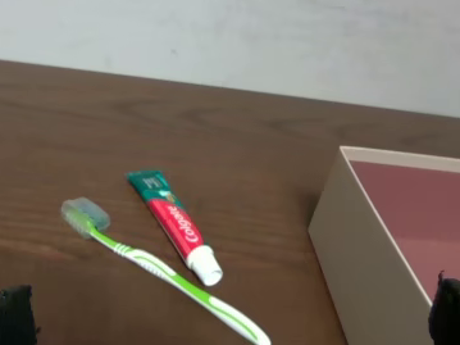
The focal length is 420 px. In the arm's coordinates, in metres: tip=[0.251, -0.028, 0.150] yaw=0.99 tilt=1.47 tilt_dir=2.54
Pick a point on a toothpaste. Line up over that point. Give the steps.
Toothpaste: pixel (149, 182)
Spot straight below the gripper: below the picture
Gap right in the picture ≈ -0.037 m
Gap up in the picture ≈ 0.244 m
Picture right, in the arm's axes = (cos(yaw), sin(yaw)) = (cos(0.99), sin(0.99)) = (0.549, 0.836)
Picture up, in the arm's axes = (-sin(yaw), cos(yaw)) = (-0.836, 0.549)
Move = gap right × picture right + gap up × picture up = -0.037 × (0.549, 0.836) + 0.244 × (-0.836, 0.549) = (-0.224, 0.103) m
Goal = tip + move = (0.251, -0.028) + (-0.224, 0.103) = (0.027, 0.075) m
Distance to move = √((-0.224)² + 0.103²) = 0.247 m
Lined up already (within 0.02 m)? 0.247 ≥ 0.02, so no
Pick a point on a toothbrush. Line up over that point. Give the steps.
Toothbrush: pixel (83, 214)
Spot straight below the gripper: below the picture
Gap right in the picture ≈ -0.080 m
Gap up in the picture ≈ 0.190 m
Picture right, in the arm's axes = (cos(yaw), sin(yaw)) = (cos(0.99), sin(0.99)) = (0.549, 0.836)
Picture up, in the arm's axes = (-sin(yaw), cos(yaw)) = (-0.836, 0.549)
Move = gap right × picture right + gap up × picture up = -0.080 × (0.549, 0.836) + 0.190 × (-0.836, 0.549) = (-0.203, 0.037) m
Goal = tip + move = (0.251, -0.028) + (-0.203, 0.037) = (0.048, 0.009) m
Distance to move = √((-0.203)² + 0.037²) = 0.206 m
Lined up already (within 0.02 m)? 0.206 ≥ 0.02, so no
